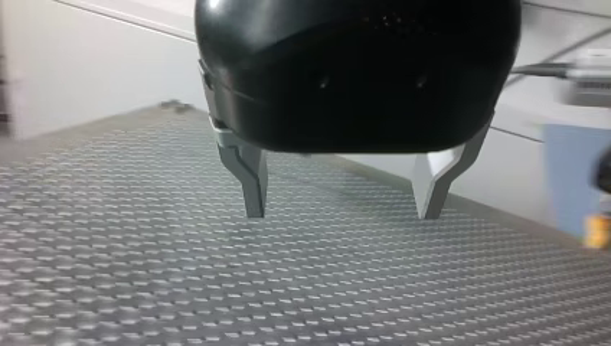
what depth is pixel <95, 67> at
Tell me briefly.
Its depth is about 1.43 m.
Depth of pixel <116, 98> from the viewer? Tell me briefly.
About 1.45 m.
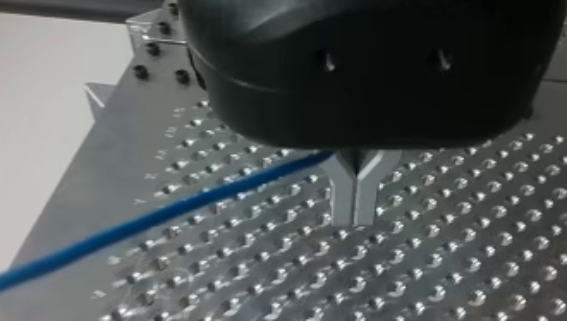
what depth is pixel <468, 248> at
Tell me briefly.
Its depth is about 0.28 m.
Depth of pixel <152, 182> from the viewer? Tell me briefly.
About 0.31 m.
